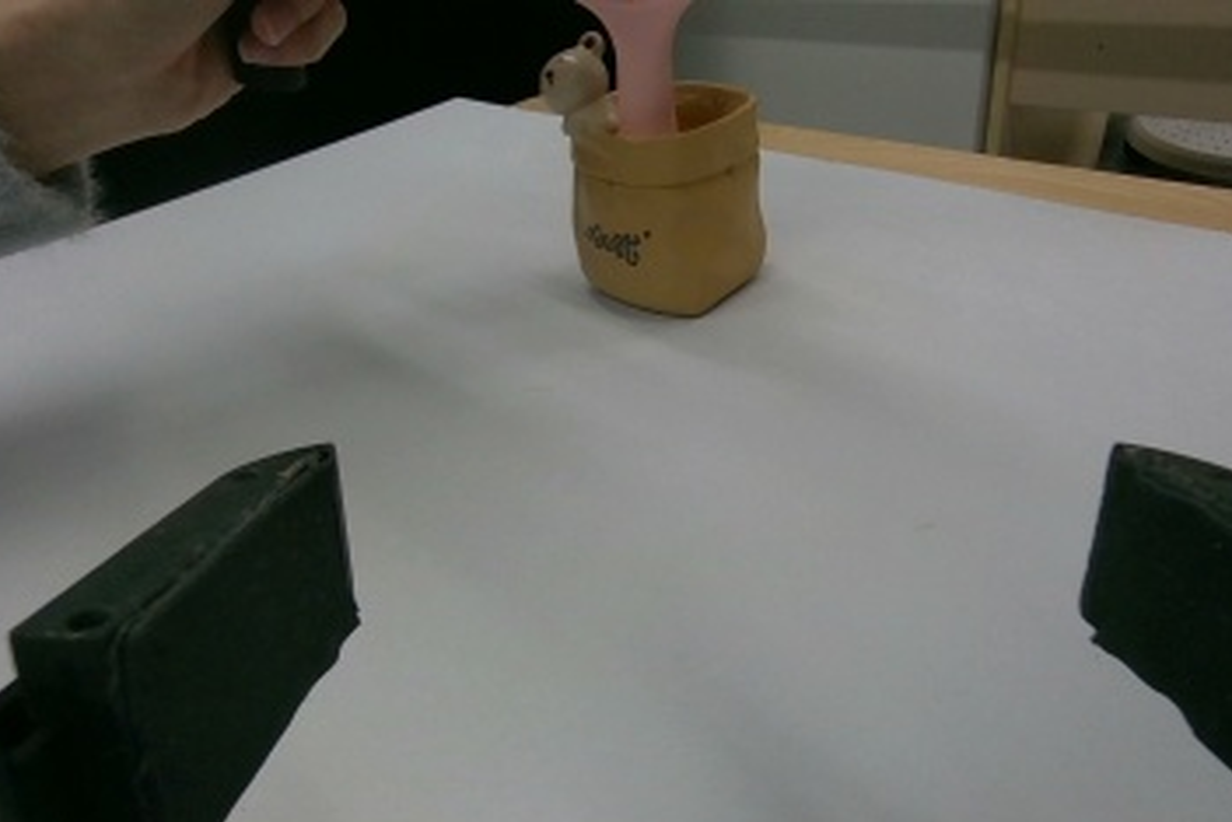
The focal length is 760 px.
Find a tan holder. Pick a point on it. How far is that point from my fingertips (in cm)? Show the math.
Where the fingertips would meet: at (706, 477), depth ≈ 11.2 cm
Tan holder: at (670, 197), depth ≈ 28.9 cm
Forward = object depth − fingertip depth = 28.9 − 11.2 = 17.7 cm
Right of the fingertips ≈ 0.1 cm
Down from the fingertips ≈ -9.4 cm
Straight-line distance = √(forward² + right² + down²) = √(17.7² + 0.1² + (-9.4)²) = 20.0 cm
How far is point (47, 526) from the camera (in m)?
0.268
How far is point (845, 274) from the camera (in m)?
0.335
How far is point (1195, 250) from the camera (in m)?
0.312
